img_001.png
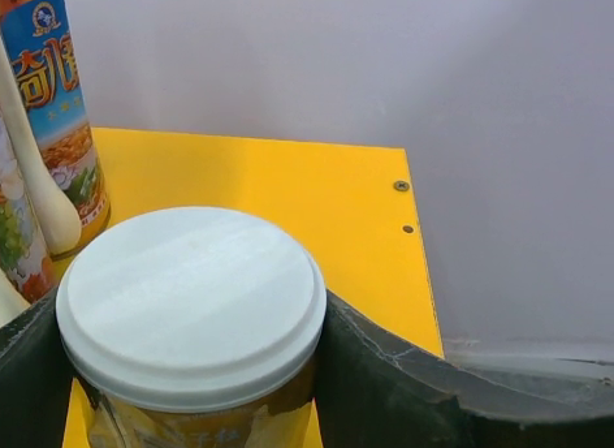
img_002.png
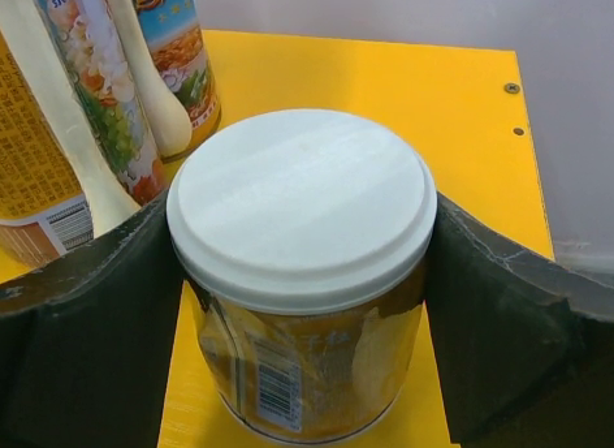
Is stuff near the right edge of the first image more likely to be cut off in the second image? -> yes
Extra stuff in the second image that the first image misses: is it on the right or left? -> left
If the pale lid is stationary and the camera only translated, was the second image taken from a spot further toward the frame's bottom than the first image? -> yes
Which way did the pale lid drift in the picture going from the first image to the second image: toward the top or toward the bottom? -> toward the top
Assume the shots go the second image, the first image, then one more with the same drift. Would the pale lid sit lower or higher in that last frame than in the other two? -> lower
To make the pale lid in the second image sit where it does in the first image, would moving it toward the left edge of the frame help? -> yes
